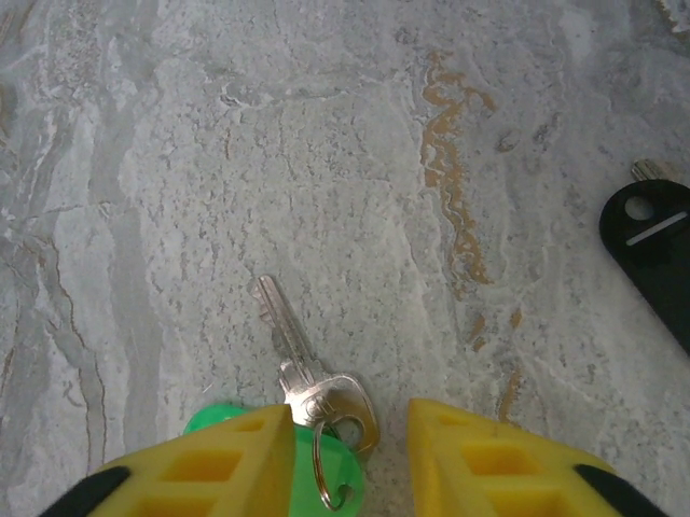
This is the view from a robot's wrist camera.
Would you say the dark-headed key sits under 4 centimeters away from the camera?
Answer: no
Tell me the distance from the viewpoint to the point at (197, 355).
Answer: It's 11.7 centimeters away.
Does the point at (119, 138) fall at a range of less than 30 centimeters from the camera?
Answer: yes
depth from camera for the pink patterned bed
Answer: I don't see any pink patterned bed in this image.
